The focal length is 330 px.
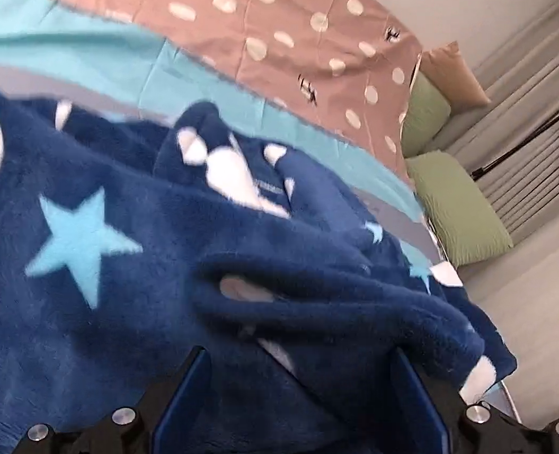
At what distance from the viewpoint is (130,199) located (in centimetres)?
13.6

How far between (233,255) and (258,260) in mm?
11

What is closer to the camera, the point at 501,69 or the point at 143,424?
the point at 143,424

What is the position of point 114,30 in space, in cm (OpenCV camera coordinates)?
(-27.5, -33.3, 41.7)

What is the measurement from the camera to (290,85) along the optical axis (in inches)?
30.13

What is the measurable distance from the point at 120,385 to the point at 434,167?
1.388 metres

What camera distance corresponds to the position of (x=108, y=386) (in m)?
0.083

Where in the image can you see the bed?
(41, 34)

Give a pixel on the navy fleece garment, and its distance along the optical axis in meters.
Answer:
(105, 305), 0.095 meters

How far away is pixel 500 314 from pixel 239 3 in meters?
1.409

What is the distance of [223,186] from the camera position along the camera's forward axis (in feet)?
0.610

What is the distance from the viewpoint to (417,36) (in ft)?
3.791

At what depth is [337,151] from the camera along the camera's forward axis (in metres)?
0.756

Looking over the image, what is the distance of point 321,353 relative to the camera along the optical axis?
0.352ft

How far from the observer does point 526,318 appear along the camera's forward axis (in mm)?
958

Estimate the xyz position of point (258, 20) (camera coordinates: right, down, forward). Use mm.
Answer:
(-66, -573, 769)

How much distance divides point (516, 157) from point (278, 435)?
1.502 metres

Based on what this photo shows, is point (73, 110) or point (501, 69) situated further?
point (501, 69)

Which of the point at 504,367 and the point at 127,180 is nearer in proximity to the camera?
the point at 127,180
